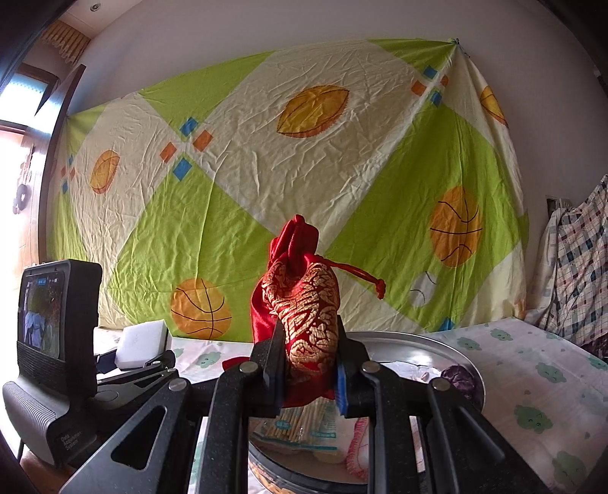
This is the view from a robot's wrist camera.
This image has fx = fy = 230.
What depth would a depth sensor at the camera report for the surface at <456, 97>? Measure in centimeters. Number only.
36.5
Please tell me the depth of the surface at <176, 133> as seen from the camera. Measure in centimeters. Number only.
40.4
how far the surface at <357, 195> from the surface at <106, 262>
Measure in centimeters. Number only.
63.1
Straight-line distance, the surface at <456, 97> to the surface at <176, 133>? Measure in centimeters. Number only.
65.8
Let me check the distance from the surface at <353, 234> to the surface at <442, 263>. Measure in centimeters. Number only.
19.6
